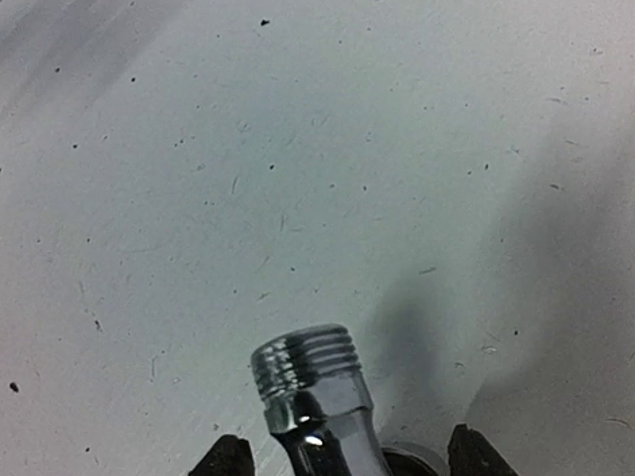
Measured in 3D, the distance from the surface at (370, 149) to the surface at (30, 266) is 17.2 cm.
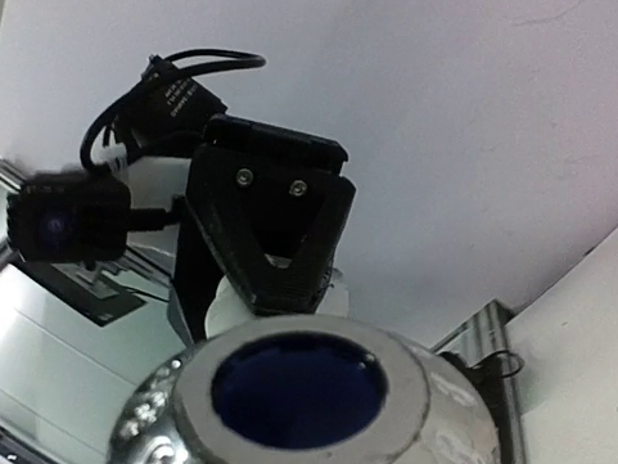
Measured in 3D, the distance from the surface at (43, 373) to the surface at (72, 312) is 72.8 cm.
